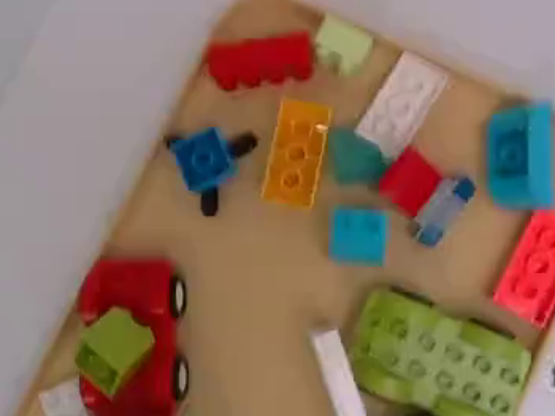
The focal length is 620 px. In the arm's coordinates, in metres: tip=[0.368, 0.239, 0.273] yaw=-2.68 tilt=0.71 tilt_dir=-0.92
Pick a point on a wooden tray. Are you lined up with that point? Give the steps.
Wooden tray: pixel (252, 316)
Where the gripper would land if lowered straight down: (345, 314)
Gap right in the image ≈ -0.058 m
Gap up in the image ≈ -0.001 m
Image right, in the arm's axes = (cos(yaw), sin(yaw)) = (cos(-2.68), sin(-2.68)) = (-0.895, -0.445)
Image up, in the arm's axes = (-sin(yaw), cos(yaw)) = (0.445, -0.895)
Move = gap right × image right + gap up × image up = -0.058 × (-0.895, -0.445) + (-0.001) × (0.445, -0.895) = (0.051, 0.027) m
Target = tip + move = (0.368, 0.239) + (0.051, 0.027) = (0.419, 0.266) m
Distance to move = √(0.051² + 0.027²) = 0.058 m
Lined up (within 0.02 m)? 0.058 ≥ 0.02, so no
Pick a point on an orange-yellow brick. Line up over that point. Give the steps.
Orange-yellow brick: pixel (297, 153)
Where the gripper would land if lowered straight down: (345, 314)
Gap right in the image ≈ -0.025 m
Gap up in the image ≈ 0.097 m
Image right, in the arm's axes = (cos(yaw), sin(yaw)) = (cos(-2.68), sin(-2.68)) = (-0.895, -0.445)
Image up, in the arm's axes = (-sin(yaw), cos(yaw)) = (0.445, -0.895)
Move = gap right × image right + gap up × image up = -0.025 × (-0.895, -0.445) + 0.097 × (0.445, -0.895) = (0.066, -0.076) m
Target = tip + move = (0.368, 0.239) + (0.066, -0.076) = (0.434, 0.163) m
Distance to move = √(0.066² + (-0.076)²) = 0.101 m
Lined up already (within 0.02 m)? 0.101 ≥ 0.02, so no
